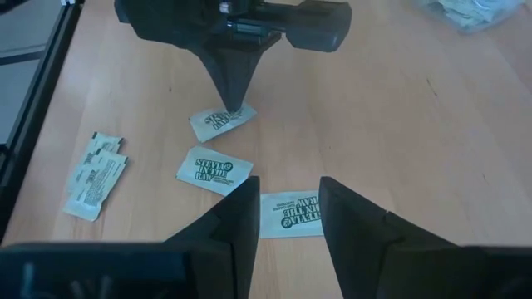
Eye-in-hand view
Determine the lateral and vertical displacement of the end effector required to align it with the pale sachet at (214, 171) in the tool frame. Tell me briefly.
It's 53 millimeters left and 46 millimeters down.

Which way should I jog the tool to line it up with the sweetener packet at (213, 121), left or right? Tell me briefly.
I'm going with left.

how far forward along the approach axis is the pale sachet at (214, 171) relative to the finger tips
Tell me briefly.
Estimated 118 millimeters.

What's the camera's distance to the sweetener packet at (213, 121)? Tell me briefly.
Its depth is about 259 millimeters.

